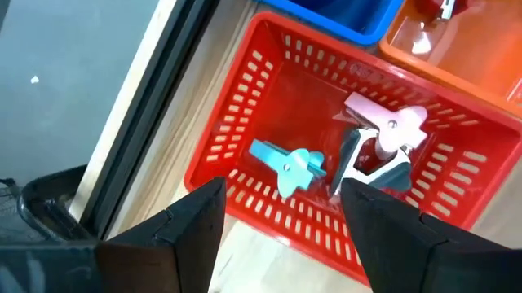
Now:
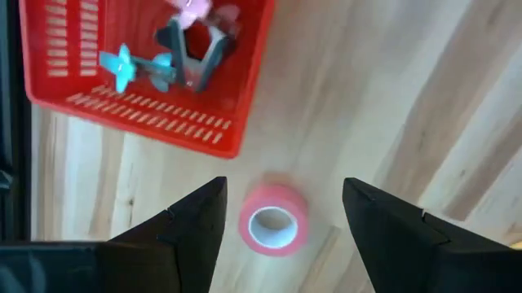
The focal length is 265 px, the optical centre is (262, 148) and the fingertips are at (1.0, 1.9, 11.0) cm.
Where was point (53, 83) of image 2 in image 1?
[207, 168]
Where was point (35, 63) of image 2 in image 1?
[204, 149]
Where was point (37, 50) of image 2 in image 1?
[211, 136]
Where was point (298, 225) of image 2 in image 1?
out of view
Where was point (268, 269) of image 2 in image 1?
out of view
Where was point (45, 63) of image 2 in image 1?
[210, 148]
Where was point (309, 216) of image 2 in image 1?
out of view
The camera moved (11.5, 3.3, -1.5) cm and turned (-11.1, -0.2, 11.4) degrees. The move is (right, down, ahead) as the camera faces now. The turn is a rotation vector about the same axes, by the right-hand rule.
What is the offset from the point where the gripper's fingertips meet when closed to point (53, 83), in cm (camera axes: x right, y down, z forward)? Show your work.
Same point in image 1: (207, 168)
Lens distortion: small
Corrected for the turn = (207, 168) rotated by (11.1, 0.2, -11.4) degrees = (208, 127)
Parallax in x = 208 - 53 = 155 px
Pixels from centre = 208 - 262 = -54 px
Depth = (focal length * move right - pixels from centre * move ahead) / parallax = (265 * 11.5 - (-54) * (-1.5)) / 155 = (3047.5 - 81) / 155 = 2966.5 / 155 = 19.1 cm
Right of the camera ~ -15.3 cm
Down from the camera ~ -4.8 cm
Offset = (right, down, depth) - fingertips = (-15.3, -4.8, 19.1) - (1.0, 1.9, 11.0) = (-16.3, -6.7, 8.1) cm
Between the fingers? no
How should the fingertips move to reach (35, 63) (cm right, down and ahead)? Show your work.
Same point in image 1: (204, 149)
Lens distortion: small
Corrected for the turn = (204, 149) rotated by (11.1, 0.2, -11.4) degrees = (200, 109)
Parallax in x = 200 - 35 = 165 px
Pixels from centre = 200 - 262 = -62 px
Depth = (focal length * move right - pixels from centre * move ahead) / parallax = (265 * 11.5 - (-62) * (-1.5)) / 165 = (3047.5 - 93) / 165 = 2954.5 / 165 = 17.9 cm
Right of the camera ~ -15.6 cm
Down from the camera ~ -5.8 cm
Offset = (right, down, depth) - fingertips = (-15.6, -5.8, 17.9) - (1.0, 1.9, 11.0) = (-16.6, -7.7, 6.9) cm
Between the fingers? no
